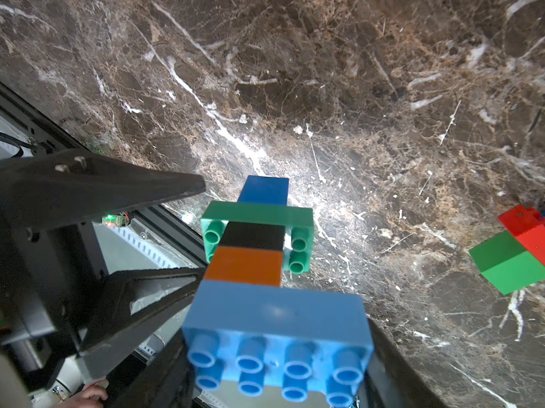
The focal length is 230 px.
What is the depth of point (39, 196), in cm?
9.3
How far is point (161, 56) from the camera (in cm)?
25.3
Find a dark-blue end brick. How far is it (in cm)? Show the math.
Pixel: (265, 189)
Opposite edges: (242, 188), (287, 192)
Size in the image = sqrt((287 - 242)**2 + (192 - 188)**2) = 45 px
Physical size ~ 3.1 cm
Distance = focal length * physical size / size in the image = 230 * 3.1 / 45 = 15.8 cm
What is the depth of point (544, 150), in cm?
18.6
